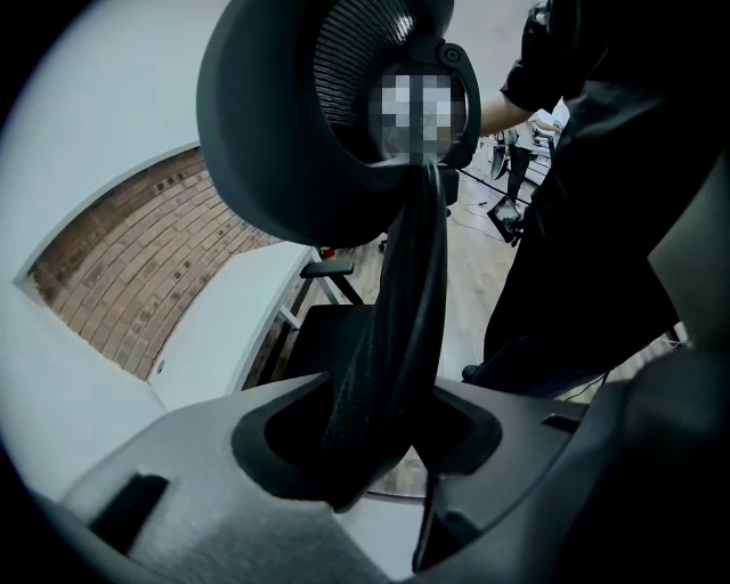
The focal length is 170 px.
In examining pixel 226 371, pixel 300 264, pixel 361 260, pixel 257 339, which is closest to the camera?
pixel 226 371

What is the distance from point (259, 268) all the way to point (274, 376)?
0.892 metres

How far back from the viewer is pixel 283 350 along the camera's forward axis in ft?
4.131

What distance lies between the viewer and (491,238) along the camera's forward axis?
60.73 inches

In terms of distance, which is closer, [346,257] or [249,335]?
[249,335]

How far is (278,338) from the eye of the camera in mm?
1252

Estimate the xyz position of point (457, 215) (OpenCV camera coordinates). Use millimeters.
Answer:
(1180, -957, 2001)

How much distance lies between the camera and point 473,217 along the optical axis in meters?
1.885

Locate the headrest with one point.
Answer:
[298,124]

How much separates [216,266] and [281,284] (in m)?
0.647

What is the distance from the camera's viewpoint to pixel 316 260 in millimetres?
791

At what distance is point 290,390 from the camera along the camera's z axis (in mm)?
76

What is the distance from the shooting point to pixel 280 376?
1.136 m

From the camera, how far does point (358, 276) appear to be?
1.667 metres

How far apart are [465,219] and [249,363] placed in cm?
240.1

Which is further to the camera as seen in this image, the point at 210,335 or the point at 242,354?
the point at 210,335

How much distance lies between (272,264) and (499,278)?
5.083ft

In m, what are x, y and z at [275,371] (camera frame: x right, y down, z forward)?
(-0.692, 0.627, 1.138)
